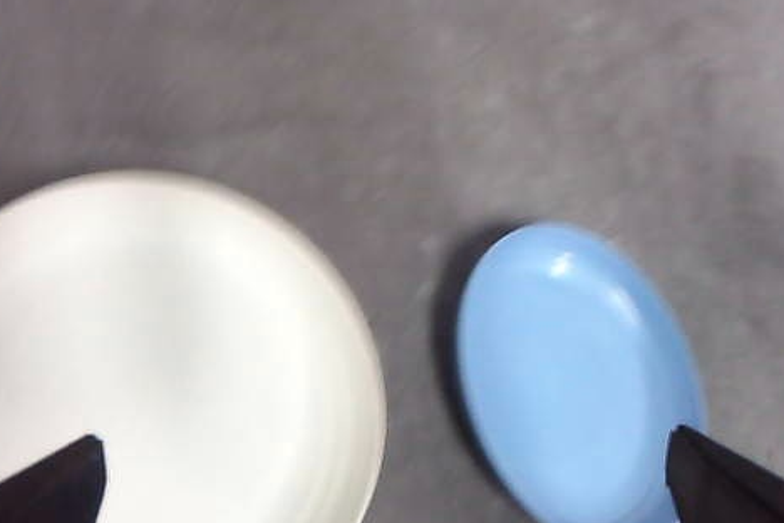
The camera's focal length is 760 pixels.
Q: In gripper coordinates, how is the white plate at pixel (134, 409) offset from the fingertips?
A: left 112 mm; down 103 mm; forward 185 mm
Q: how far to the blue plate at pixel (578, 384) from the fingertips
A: 375 mm
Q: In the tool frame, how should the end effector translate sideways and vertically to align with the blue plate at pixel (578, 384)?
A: right 117 mm; down 164 mm
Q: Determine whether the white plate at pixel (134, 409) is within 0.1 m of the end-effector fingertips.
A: no
